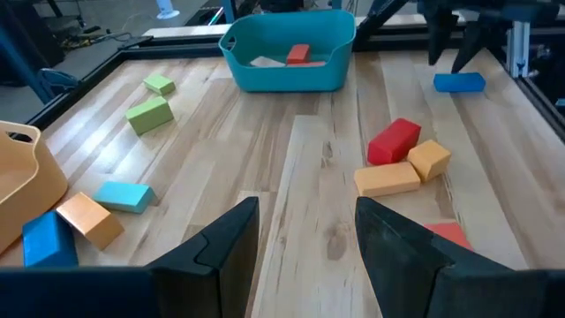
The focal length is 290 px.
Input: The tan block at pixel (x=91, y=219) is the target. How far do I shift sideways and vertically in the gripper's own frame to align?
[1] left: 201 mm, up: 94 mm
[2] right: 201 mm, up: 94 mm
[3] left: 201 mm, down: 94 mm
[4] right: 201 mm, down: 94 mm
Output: [3] left: 201 mm, down: 94 mm
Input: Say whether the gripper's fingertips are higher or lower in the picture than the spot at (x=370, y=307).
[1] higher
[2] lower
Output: [1] higher
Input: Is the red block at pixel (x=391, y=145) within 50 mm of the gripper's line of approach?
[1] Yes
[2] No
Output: [2] No
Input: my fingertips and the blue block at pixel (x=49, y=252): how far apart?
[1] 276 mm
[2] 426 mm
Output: [1] 276 mm
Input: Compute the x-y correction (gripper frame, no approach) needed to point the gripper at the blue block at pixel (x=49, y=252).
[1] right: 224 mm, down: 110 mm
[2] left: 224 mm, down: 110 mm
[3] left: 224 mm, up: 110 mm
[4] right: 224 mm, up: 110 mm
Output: [2] left: 224 mm, down: 110 mm
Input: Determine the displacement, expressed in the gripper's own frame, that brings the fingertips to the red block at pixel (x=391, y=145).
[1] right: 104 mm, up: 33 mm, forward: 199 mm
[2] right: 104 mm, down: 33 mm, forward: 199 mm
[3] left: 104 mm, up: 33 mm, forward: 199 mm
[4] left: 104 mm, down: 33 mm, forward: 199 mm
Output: [2] right: 104 mm, down: 33 mm, forward: 199 mm
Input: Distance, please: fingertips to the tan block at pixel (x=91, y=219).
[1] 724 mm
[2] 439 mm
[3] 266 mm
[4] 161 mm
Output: [3] 266 mm
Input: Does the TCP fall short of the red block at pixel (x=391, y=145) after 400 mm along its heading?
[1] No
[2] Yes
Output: [1] No
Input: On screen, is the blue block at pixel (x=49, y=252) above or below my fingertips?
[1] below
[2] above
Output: [1] below
